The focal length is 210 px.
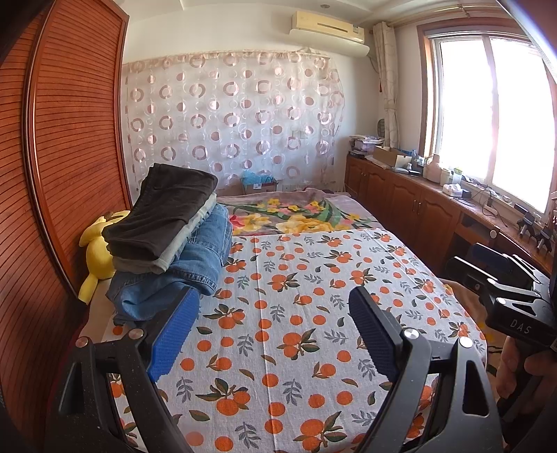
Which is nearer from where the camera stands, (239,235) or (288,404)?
(288,404)

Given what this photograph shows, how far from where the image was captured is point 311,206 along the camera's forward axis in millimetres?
1411

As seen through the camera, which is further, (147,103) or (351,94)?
(351,94)

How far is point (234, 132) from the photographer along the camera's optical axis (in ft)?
6.24

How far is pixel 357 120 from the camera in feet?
6.79

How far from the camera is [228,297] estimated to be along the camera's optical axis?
366mm

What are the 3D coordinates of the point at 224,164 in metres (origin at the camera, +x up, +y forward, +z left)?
(0.684, 2.030, 0.502)

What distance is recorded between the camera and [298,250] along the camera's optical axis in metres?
0.50

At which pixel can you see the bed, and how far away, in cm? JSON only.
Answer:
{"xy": [296, 313], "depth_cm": 33.6}

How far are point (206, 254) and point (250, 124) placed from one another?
1.93 m

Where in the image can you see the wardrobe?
(70, 156)

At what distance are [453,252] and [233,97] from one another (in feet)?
7.45

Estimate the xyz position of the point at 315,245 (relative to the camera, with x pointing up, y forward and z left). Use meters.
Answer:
(-0.029, 0.513, -0.099)

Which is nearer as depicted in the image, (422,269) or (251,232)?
(422,269)

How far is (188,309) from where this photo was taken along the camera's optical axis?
97 millimetres

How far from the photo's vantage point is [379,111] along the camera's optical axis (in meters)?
2.01

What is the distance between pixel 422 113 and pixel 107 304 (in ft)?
8.48

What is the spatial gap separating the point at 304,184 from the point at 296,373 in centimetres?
218.1

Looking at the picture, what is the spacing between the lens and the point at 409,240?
1495mm
